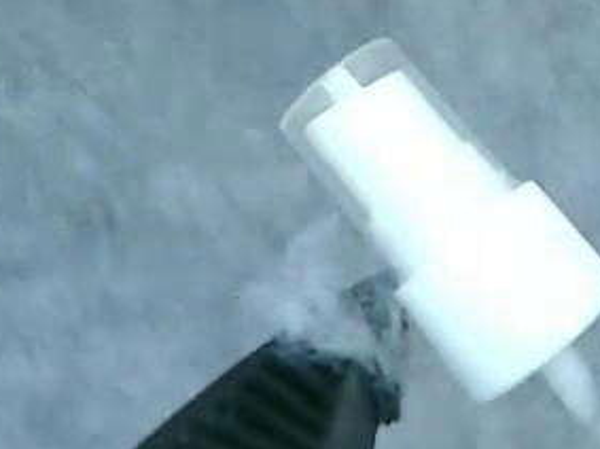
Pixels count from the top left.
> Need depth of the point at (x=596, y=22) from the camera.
Estimated at 16.8 cm.
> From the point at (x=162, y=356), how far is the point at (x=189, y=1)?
Close to 7.8 cm.
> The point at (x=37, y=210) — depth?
The point at (x=37, y=210) sits about 21.6 cm away.
